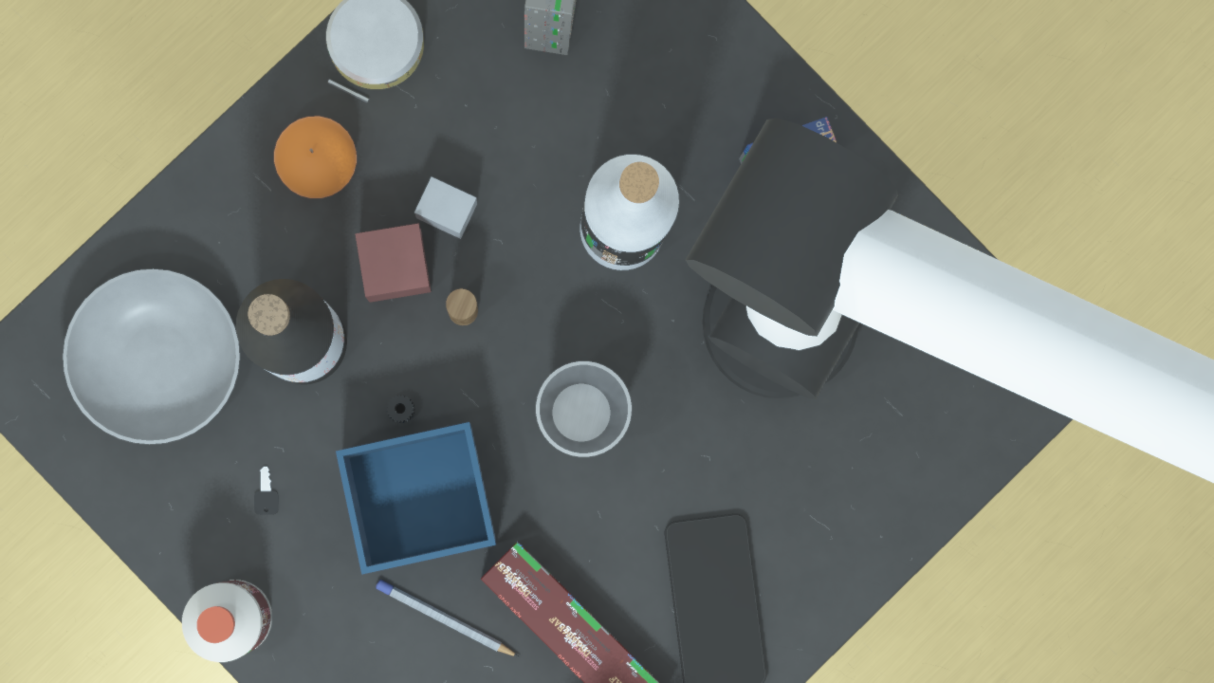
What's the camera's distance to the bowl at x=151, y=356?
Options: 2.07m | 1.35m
2.07m
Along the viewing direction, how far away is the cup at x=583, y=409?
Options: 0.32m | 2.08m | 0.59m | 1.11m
2.08m
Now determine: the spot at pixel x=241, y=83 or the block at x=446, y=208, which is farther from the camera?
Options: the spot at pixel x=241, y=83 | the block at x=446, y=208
the spot at pixel x=241, y=83
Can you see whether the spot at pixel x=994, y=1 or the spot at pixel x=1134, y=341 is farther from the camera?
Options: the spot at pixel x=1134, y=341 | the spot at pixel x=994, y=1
the spot at pixel x=994, y=1
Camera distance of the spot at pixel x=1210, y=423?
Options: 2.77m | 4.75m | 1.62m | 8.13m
1.62m
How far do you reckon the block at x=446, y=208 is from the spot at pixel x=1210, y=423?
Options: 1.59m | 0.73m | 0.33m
0.73m
